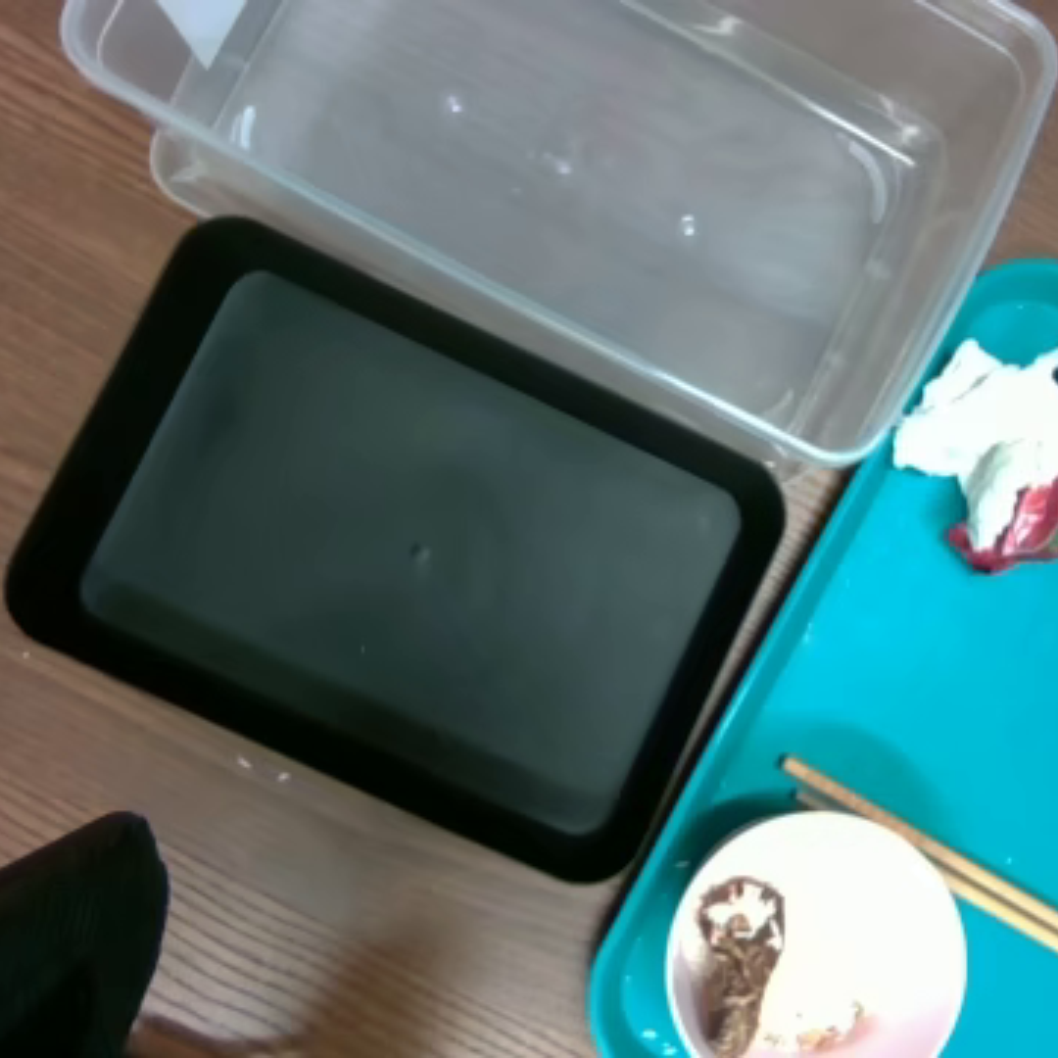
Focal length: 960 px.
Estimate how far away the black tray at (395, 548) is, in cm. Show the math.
Physical size ≈ 28.0 cm
Edges: (95, 407), (703, 695)
Apparent size = sqrt((703 - 95)^2 + (695 - 407)^2) = 673 px
Distance from the camera = focal length * physical size / apparent size = 960 * 28.0 / 673 = 39.9 cm
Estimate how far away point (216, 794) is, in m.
0.402
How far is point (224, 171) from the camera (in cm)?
36.5
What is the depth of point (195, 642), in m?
0.404
